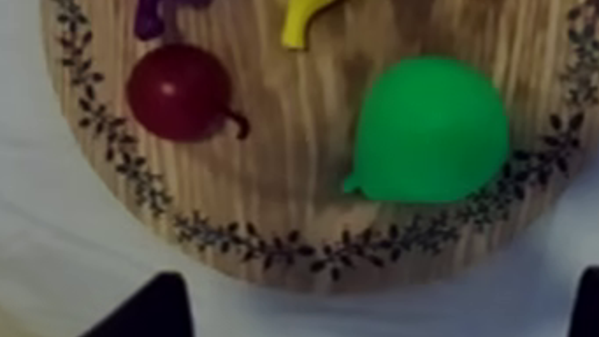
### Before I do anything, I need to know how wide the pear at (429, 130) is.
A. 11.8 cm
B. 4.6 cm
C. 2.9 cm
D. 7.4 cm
D. 7.4 cm

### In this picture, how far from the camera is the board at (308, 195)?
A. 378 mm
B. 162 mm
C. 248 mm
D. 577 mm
A. 378 mm

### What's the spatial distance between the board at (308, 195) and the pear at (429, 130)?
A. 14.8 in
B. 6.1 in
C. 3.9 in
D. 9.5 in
C. 3.9 in

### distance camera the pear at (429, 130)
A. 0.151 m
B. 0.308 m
B. 0.308 m

